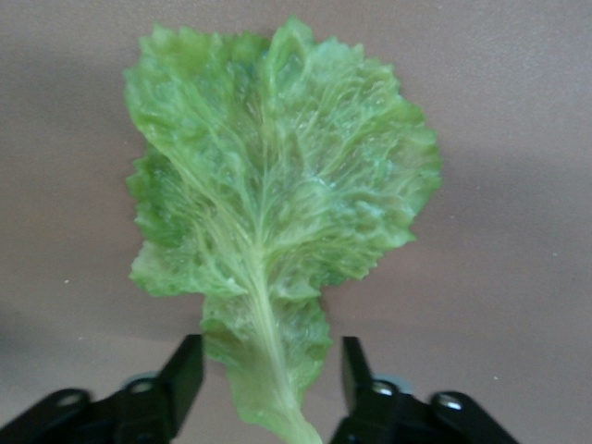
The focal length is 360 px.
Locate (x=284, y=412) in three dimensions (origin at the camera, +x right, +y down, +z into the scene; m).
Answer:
(-0.006, 0.079, 0.149)

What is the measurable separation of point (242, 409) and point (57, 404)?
3.01 inches

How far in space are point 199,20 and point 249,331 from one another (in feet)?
0.388

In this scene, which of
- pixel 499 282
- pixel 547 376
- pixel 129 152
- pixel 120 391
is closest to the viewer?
pixel 120 391

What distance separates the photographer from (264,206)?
0.421 ft

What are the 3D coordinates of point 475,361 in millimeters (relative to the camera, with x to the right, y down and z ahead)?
(91, 71, 183)

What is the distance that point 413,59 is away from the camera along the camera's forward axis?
131mm

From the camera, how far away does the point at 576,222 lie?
15.4 centimetres

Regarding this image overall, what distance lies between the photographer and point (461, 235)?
0.514 feet

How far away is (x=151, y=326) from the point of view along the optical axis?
0.175 meters

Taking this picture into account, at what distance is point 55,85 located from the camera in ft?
0.440

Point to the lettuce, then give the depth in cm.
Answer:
(277, 185), 12.8 cm

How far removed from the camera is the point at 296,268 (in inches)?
5.71

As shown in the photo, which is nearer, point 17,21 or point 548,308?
point 17,21

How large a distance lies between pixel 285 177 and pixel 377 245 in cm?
4.4

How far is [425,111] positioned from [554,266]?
9.6 centimetres

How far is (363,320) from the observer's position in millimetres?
173

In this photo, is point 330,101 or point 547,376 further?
point 547,376
